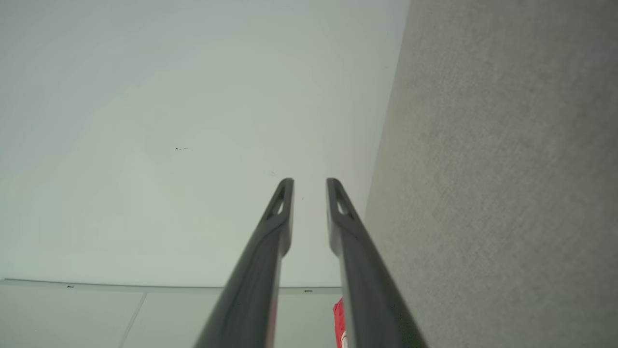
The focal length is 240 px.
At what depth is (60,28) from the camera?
45.8 cm

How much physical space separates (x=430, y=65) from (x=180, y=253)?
2.963 feet

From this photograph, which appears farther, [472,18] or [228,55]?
[228,55]

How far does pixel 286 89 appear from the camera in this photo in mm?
549

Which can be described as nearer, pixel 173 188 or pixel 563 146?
pixel 563 146

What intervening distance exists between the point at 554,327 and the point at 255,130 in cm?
57.7

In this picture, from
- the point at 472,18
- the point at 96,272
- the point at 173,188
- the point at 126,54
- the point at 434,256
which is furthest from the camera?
the point at 96,272

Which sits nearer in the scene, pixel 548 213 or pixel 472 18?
pixel 548 213

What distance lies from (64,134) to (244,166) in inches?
18.45

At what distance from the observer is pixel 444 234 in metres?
0.195

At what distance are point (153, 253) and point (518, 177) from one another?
987 millimetres

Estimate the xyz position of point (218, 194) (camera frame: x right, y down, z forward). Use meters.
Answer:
(-0.261, 0.064, 0.685)

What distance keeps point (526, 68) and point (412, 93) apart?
128 millimetres

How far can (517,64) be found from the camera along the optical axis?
0.125 m

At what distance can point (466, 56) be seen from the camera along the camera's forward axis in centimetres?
16.4

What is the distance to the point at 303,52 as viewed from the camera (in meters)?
0.511

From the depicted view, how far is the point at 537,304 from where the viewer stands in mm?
119

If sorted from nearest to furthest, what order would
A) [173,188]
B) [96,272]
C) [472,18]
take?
[472,18]
[173,188]
[96,272]

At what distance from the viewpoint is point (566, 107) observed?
10.2cm

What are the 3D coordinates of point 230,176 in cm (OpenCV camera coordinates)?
(-21.6, 1.1, 65.6)

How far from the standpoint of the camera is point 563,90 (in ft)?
0.335

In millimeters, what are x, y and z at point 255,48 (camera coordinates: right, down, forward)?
(-114, -269, 505)

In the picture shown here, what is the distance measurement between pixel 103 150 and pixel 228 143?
0.337 m
